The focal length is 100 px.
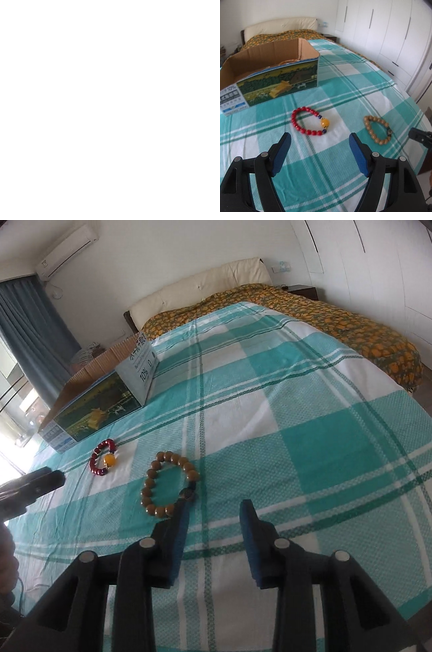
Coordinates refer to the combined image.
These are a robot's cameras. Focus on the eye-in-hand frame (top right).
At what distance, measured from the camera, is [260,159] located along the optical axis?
0.198ft

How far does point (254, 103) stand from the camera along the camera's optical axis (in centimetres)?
19.7

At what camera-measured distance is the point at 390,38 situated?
1224mm

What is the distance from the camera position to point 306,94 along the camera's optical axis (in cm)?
24.6

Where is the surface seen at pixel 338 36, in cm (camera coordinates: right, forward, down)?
(38.9, 230.7, -194.7)

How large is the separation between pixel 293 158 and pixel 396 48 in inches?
79.39

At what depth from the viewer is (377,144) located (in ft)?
0.582

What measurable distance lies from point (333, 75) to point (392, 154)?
277mm

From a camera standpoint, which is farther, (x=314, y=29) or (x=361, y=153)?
(x=314, y=29)

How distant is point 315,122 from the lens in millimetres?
197

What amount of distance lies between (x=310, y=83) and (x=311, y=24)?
94.85 inches

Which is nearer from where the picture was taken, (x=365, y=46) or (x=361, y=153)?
(x=361, y=153)

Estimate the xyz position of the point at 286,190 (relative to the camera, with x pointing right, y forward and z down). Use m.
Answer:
(-0.059, 0.106, 0.132)

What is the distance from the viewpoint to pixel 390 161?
0.216ft

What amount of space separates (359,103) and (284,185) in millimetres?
241

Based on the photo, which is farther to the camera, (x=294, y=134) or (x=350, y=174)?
(x=294, y=134)

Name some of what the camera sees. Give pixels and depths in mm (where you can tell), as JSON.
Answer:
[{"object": "open cardboard box", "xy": [268, 81], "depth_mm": 180}, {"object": "red bead bracelet", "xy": [310, 121]}, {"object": "teal-and-white checked cloth", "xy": [336, 91], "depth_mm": 264}, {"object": "gold bangle", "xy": [287, 61]}]

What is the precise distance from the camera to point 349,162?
0.496 feet
